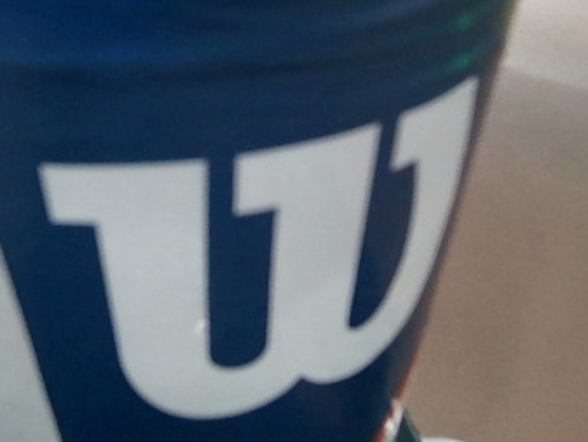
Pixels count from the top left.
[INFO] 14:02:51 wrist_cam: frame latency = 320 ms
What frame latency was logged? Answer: The logged frame latency was 320 ms.
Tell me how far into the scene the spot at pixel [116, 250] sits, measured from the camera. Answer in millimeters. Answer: Close to 64 millimeters.
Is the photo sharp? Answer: No, slightly blurry and grainy
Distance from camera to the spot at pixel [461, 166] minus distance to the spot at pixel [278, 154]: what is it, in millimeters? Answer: Roughly 43 millimeters farther from the camera.
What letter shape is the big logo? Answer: W
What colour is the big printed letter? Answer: The big letter is white.
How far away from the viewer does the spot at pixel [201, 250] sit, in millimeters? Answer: It's 66 millimeters away.
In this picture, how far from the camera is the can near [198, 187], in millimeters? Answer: Looks like 62 millimeters.
